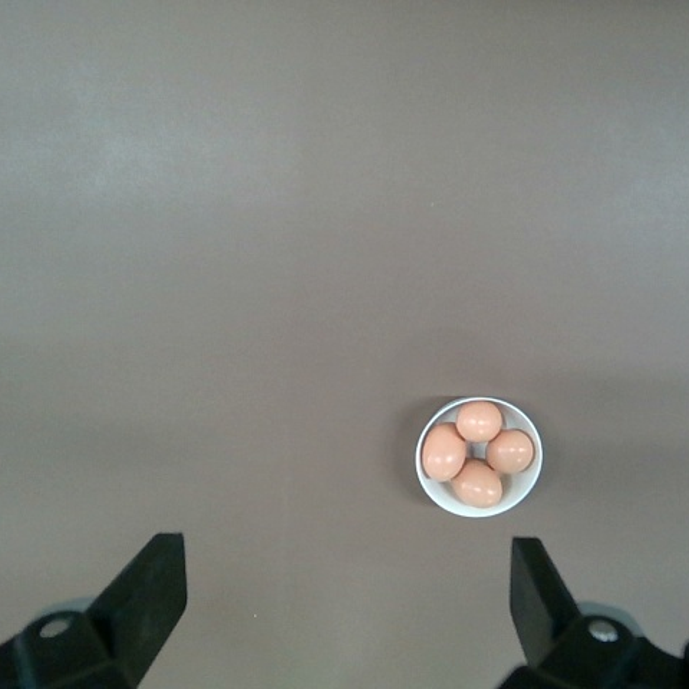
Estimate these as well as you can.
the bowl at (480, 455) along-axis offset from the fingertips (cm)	36.8
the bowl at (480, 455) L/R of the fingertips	right
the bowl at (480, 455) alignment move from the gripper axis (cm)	10.2 to the right, 9.0 down
